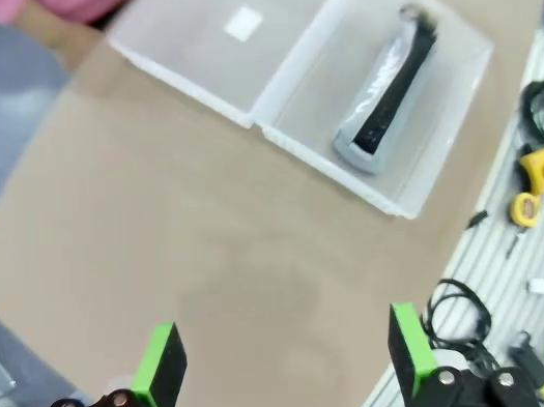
Query: With the spot at pixel column 342, row 68 as zero, what's the depth of the spot at pixel column 3, row 153?
Result: 89.2 centimetres farther.
Query: With the spot at pixel column 152, row 275 as zero, what's the depth of the spot at pixel column 506, row 296?
Result: 14.5 centimetres farther.
Query: What's the camera's distance to the spot at pixel column 36, row 297?
Result: About 44.7 centimetres.
Query: Compute the depth of the spot at pixel column 61, row 102 in camera coordinates.
Result: It's about 48.0 centimetres away.
Query: how far away is the spot at pixel column 191, row 272 from the camera in this shot
Result: Looks like 46.1 centimetres.
